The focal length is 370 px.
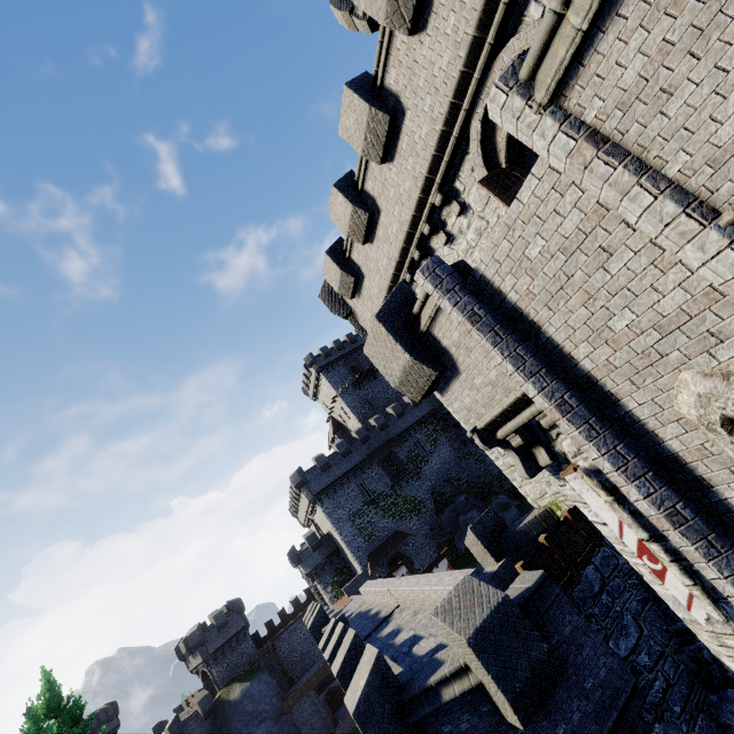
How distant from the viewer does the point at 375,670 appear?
867cm

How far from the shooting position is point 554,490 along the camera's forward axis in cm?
1224

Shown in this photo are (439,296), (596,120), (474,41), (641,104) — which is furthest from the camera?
(474,41)

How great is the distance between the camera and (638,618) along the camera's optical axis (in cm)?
957

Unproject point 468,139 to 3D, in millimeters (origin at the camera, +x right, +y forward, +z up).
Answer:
(2478, 8961, 5559)

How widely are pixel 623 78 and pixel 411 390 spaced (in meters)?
5.89

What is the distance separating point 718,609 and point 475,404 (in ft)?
15.5

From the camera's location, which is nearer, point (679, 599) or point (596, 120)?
point (596, 120)

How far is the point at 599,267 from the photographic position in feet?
15.4

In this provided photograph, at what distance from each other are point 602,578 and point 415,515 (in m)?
34.8

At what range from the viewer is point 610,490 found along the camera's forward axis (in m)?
6.23

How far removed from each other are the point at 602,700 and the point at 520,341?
7.97 meters

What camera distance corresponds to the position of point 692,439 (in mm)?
4777

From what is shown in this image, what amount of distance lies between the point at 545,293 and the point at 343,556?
148ft

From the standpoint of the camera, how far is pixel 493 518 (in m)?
14.0

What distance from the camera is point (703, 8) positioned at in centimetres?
286

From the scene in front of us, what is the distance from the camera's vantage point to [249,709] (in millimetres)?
37781

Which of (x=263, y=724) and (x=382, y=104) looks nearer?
(x=382, y=104)

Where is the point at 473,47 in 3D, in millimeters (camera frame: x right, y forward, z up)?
(2189, 7574, 6592)

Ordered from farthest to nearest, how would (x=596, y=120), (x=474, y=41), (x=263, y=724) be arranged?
1. (x=263, y=724)
2. (x=474, y=41)
3. (x=596, y=120)

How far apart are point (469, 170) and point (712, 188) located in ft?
22.9

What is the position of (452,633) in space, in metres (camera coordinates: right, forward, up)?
(1.80, 7.71, -5.60)

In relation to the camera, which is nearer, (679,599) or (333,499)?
(679,599)
